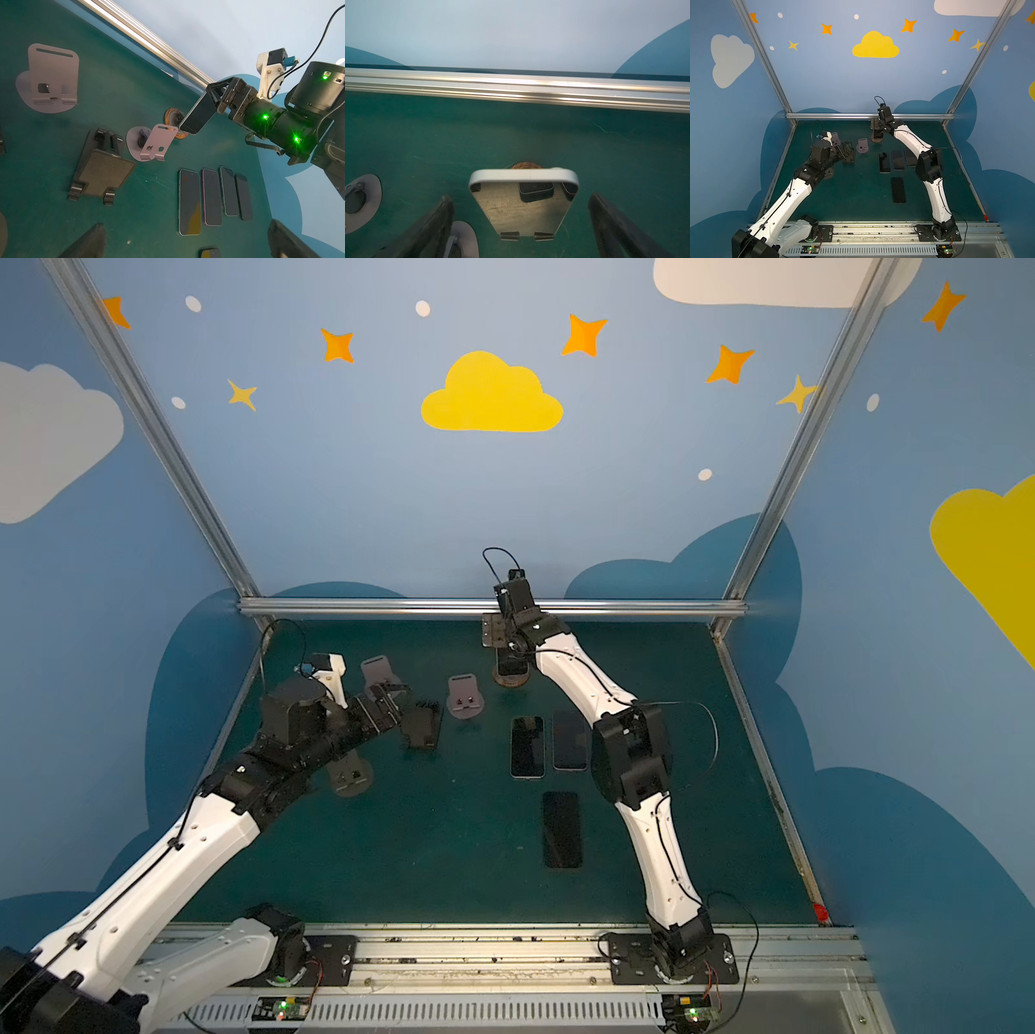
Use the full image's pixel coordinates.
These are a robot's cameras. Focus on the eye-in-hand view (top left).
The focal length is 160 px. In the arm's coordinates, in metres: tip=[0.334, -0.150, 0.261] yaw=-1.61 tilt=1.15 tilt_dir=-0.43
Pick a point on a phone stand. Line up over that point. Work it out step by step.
Phone stand: pixel (171, 116)
Spot straight below the gripper: (80, 236)
Error right in the picture ≈ 0.144 m
Error up in the picture ≈ 0.278 m
Picture right, in the arm's axes = (cos(yaw), sin(yaw)) = (cos(-1.61), sin(-1.61)) = (-0.039, -0.999)
Picture up, in the arm's axes = (-sin(yaw), cos(yaw)) = (0.999, -0.039)
Move = error right · picture right + error up · picture up = 0.144 · (-0.039, -0.999) + 0.278 · (0.999, -0.039) = (0.272, -0.155) m
Goal = tip + move = (0.334, -0.150) + (0.272, -0.155) = (0.606, -0.305) m
Length of the move = √(0.272² + (-0.155)²) = 0.313 m
Lined up before the move (within 0.02 m)? 0.313 ≥ 0.02, so no
